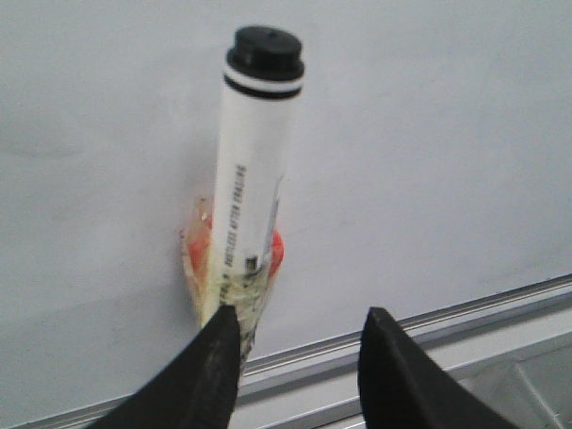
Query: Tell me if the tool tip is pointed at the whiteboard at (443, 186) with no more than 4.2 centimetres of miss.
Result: Nope.
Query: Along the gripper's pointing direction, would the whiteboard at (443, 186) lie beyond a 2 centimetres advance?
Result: Yep.
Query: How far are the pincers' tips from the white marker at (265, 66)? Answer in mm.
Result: 66 millimetres.
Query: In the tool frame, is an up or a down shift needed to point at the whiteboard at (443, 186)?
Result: Up.
